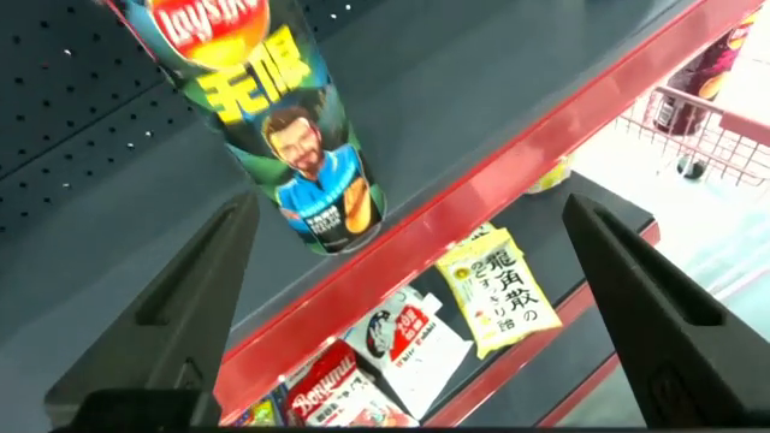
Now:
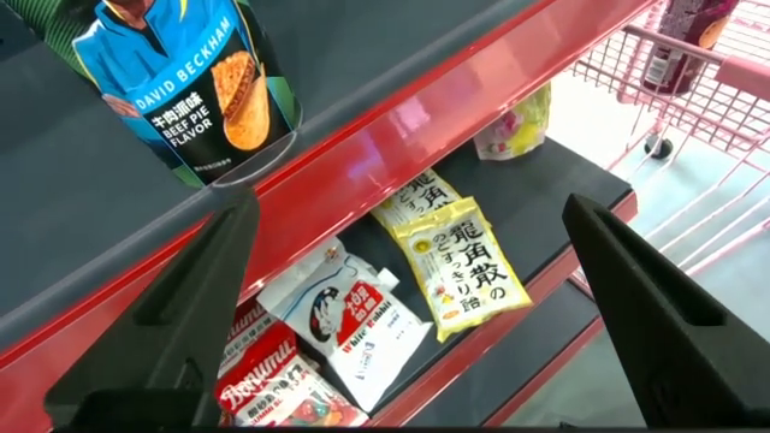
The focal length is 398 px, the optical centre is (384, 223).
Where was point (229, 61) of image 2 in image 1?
[352, 186]
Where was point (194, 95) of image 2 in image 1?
[333, 207]
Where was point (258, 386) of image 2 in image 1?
[324, 396]
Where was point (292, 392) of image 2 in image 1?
[353, 401]
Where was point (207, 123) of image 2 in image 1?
[337, 220]
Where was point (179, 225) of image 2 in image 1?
[314, 280]
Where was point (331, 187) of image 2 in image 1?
[407, 251]
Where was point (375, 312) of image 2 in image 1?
[423, 331]
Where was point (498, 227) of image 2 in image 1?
[530, 256]
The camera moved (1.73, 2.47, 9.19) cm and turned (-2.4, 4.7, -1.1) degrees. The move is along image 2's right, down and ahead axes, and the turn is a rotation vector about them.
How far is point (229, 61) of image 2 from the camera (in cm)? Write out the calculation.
Same point in image 1: (352, 186)
Lens distortion: small
With the camera's turn undone = (352, 186) rotated by (2.4, -4.7, 1.1) degrees = (319, 168)
Shift in y = 168 − 61 = 107 px
Pixels from centre = 168 − 223 = -55 px
Depth = (focal length × move down − pixels from centre × move ahead) / shift = (398 × 2.47 − (-55) × 9.19) / 107 = (983.06 − (-505.45)) / 107 = 1488.51 / 107 = 13.9 cm
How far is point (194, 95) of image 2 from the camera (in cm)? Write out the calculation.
Same point in image 1: (333, 207)
Lens distortion: small
With the camera's turn undone = (333, 207) rotated by (2.4, -4.7, 1.1) degrees = (300, 189)
Shift in x = 300 − 194 = 106 px
Pixels from centre = 300 − 384 = -84 px
Depth = (focal length × move right − pixels from centre × move ahead) / shift = (398 × 1.73 − (-84) × 9.19) / 106 = (688.54 − (-771.96)) / 106 = 1460.5 / 106 = 13.8 cm
